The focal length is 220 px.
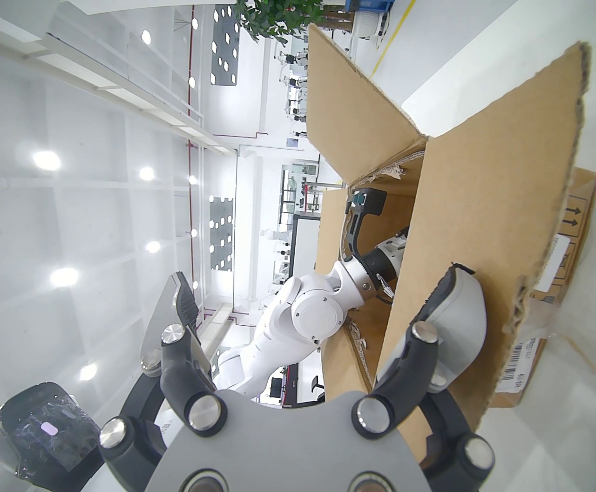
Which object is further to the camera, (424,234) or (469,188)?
(424,234)

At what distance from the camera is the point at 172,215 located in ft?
16.323

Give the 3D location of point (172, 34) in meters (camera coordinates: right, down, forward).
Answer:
(-2.491, -4.459, 4.242)

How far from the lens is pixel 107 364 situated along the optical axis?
12.639 feet

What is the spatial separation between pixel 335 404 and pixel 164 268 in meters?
5.657

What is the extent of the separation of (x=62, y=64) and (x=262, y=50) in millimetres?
3771

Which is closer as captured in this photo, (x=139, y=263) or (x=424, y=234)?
(x=424, y=234)

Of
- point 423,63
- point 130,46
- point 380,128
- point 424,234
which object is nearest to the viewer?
point 424,234

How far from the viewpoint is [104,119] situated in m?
3.387

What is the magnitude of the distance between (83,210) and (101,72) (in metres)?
1.989

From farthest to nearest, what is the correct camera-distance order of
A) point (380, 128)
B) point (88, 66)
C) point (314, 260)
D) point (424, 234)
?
1. point (88, 66)
2. point (314, 260)
3. point (380, 128)
4. point (424, 234)

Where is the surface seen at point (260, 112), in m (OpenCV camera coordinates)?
(-0.807, -3.207, 5.146)

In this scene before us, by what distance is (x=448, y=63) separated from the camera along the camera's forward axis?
1.329 ft

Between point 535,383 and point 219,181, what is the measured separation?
6.399 metres

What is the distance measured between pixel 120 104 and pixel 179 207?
2252 millimetres

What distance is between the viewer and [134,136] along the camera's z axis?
12.958ft

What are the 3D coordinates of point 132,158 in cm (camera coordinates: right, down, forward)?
(-292.5, -167.8, 394.9)

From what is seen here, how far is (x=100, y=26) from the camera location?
113.62 inches

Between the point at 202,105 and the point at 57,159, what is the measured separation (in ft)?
10.782

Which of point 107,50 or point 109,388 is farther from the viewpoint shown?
point 109,388

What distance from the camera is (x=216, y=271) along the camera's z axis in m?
6.618

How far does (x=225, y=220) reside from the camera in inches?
242.80

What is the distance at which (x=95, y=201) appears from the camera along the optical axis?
3.430 meters
